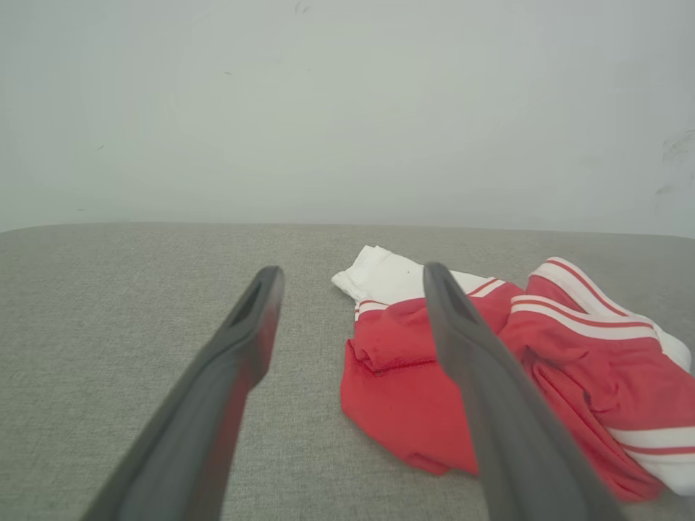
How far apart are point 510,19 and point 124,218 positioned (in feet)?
2.337

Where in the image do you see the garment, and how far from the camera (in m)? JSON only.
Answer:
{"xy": [560, 362], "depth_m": 0.209}

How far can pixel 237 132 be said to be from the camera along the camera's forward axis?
56.8 cm

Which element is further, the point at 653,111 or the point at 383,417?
the point at 653,111

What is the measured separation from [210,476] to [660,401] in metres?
0.245

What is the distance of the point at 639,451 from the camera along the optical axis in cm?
18.2

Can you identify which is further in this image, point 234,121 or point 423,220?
point 423,220

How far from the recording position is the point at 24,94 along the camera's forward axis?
1.702 ft

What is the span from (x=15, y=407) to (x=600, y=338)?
0.378 metres

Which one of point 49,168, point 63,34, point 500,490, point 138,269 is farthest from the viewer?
point 49,168

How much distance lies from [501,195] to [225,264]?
1.729 ft

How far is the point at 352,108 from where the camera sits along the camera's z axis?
0.561 metres

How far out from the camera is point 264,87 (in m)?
0.537

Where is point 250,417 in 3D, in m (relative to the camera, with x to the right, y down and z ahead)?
(-0.060, 0.098, 0.226)

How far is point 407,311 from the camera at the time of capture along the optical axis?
0.268 metres

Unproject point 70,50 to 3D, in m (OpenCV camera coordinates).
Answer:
(-0.391, -0.297, 0.495)

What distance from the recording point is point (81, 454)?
0.205m

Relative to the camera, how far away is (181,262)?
372mm
